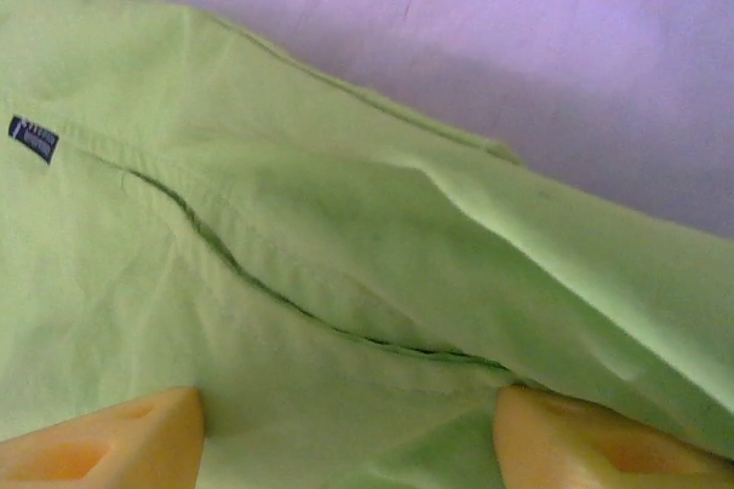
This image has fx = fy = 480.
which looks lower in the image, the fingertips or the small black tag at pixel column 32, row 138 the fingertips
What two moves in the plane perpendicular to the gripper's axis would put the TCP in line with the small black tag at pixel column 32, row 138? 9.1 centimetres left / 3.6 centimetres up
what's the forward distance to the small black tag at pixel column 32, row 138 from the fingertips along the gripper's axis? approximately 6.6 centimetres
